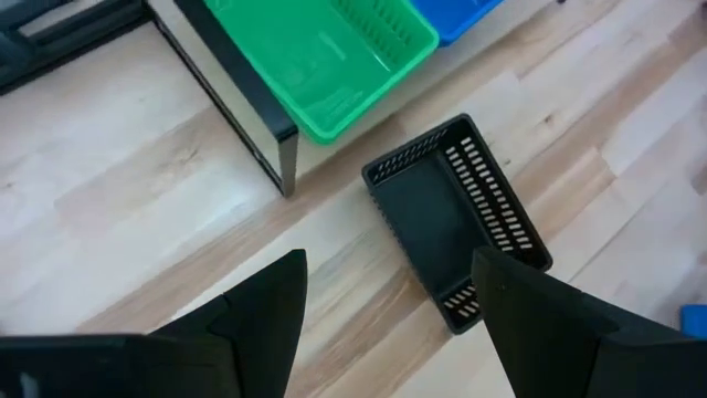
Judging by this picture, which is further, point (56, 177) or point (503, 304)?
point (56, 177)

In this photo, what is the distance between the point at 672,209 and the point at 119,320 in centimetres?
58.9

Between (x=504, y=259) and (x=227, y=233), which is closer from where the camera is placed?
(x=504, y=259)

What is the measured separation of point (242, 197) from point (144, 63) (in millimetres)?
149

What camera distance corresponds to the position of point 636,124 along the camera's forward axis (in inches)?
16.84

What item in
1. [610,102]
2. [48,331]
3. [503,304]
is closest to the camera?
[503,304]

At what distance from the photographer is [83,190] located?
0.965ft

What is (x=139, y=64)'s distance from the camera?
317 mm

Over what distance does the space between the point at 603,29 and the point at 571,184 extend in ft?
0.685

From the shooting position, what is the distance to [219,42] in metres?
0.153

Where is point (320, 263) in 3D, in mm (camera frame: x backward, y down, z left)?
(-326, 55, 33)

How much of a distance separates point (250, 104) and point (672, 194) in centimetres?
50.4

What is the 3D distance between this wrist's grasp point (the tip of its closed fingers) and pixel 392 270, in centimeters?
23.6

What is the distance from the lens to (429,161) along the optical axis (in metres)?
0.362

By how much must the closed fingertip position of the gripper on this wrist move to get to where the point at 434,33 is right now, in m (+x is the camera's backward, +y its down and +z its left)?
(-0.136, -0.136, -0.043)

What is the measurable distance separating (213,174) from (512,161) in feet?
0.993

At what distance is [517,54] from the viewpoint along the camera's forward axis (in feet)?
1.331

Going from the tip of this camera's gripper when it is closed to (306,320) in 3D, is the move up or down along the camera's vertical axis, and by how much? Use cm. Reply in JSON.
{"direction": "down", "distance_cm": 8.5}

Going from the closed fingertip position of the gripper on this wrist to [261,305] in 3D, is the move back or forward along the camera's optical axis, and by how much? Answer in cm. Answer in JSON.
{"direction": "back", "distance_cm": 4.0}

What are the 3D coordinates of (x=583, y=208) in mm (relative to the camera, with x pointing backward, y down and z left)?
(-395, 6, -252)

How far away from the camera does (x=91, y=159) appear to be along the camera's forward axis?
29.8cm

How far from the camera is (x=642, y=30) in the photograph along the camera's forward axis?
1.479 feet

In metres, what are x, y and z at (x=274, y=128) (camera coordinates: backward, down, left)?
(-0.153, -0.032, 0.035)

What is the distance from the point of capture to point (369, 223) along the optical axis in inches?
13.45

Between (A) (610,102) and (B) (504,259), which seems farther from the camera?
(A) (610,102)

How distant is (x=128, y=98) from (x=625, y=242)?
0.530 m

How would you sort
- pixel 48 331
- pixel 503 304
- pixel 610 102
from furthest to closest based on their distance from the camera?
1. pixel 610 102
2. pixel 48 331
3. pixel 503 304
